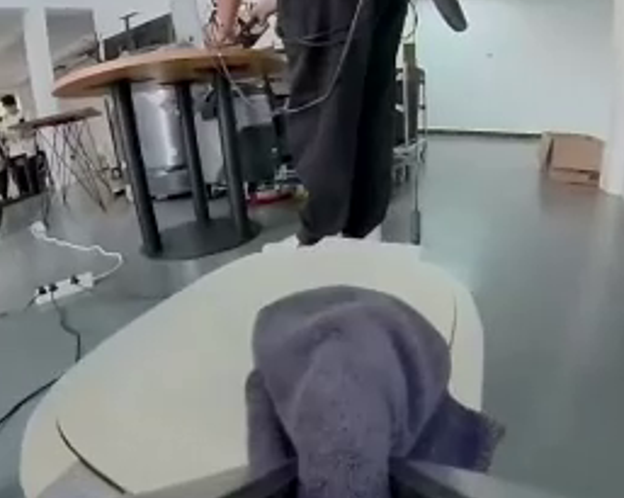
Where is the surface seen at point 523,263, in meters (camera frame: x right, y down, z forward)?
(0.727, 0.042, 1.146)

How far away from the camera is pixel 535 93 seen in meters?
4.509

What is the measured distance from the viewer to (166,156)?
245.5cm

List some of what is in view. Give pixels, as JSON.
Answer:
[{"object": "purple cloth", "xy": [341, 360]}]

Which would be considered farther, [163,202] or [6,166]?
[6,166]

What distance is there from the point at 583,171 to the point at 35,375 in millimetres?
2955

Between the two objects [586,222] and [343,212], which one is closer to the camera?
[343,212]

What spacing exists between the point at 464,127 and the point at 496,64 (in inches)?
40.56

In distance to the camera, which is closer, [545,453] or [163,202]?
[545,453]

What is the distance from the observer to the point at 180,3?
3235 millimetres

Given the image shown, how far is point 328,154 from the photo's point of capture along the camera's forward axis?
3.628 feet

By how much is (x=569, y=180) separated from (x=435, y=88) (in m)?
3.569

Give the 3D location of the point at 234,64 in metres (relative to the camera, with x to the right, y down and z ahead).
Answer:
(-0.294, -0.691, 1.304)

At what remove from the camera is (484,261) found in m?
1.190

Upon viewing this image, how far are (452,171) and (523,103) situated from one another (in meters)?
3.179

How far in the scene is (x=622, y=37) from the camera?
1.555m

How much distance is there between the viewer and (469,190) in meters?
2.081

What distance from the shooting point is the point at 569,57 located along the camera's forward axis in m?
4.105
